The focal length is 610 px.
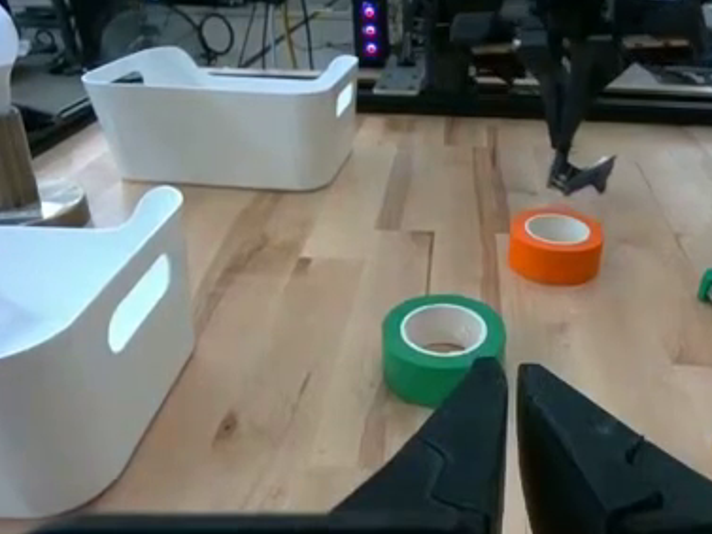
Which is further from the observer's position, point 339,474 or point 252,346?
point 252,346

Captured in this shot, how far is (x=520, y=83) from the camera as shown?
711mm

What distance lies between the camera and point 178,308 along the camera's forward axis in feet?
1.005

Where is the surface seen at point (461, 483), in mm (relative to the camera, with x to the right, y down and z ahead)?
(11, 23, 63)

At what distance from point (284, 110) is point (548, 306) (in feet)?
0.809

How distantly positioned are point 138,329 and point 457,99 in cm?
51.3

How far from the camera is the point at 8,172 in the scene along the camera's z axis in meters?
0.441

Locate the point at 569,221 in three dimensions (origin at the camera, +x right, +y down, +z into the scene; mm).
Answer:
(141, -30, 389)

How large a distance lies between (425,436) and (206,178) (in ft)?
1.548

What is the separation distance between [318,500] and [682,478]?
0.668 ft

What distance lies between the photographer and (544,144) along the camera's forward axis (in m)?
0.596

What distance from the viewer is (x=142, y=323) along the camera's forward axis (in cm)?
26.8

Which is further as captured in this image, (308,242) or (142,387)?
(308,242)

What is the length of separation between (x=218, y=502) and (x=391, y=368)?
9.4 cm

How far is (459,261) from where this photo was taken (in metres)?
0.404

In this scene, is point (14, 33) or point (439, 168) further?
point (439, 168)

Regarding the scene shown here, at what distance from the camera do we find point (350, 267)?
1.321 ft

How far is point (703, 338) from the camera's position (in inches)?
12.52

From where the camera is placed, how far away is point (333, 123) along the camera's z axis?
50.4 centimetres

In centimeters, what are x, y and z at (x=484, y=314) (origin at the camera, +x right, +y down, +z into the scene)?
(6.6, 2.4, 30.7)

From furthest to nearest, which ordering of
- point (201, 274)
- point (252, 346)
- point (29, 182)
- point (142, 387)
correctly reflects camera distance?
point (29, 182) > point (201, 274) > point (252, 346) > point (142, 387)

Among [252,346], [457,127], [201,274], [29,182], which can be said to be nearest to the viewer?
[252,346]

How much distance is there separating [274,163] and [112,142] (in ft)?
0.436
